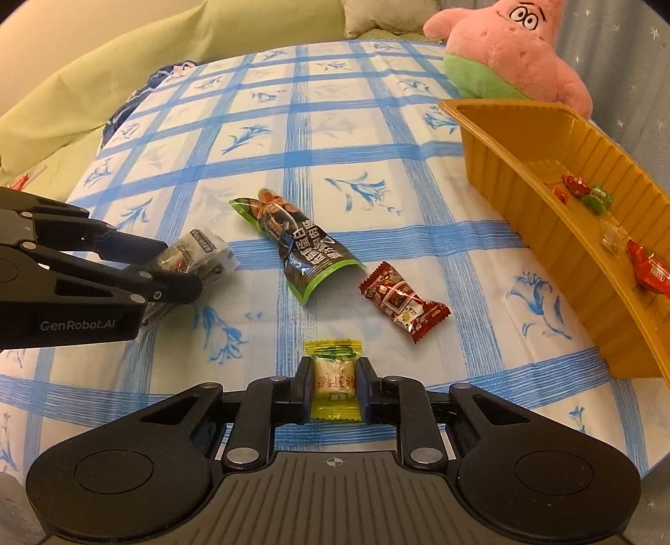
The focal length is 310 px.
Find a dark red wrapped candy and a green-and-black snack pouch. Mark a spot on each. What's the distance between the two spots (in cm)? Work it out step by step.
Dark red wrapped candy: at (403, 299), depth ≈ 18.0 cm
Green-and-black snack pouch: at (293, 242), depth ≈ 20.1 cm
Difference across the image ≈ 7.6 cm
Depth difference = 20.1 - 18.0 = 2.1 cm
Total distance = sqrt(difference across the image^2 + depth difference^2) = sqrt(7.6^2 + 2.1^2) = 7.9 cm
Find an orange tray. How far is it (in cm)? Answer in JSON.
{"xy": [545, 234], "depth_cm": 17.9}
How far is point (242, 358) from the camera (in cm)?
17.9
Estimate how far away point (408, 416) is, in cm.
7.4
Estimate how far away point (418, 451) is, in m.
0.06
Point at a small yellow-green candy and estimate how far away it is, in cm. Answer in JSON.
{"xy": [334, 371], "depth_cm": 13.8}
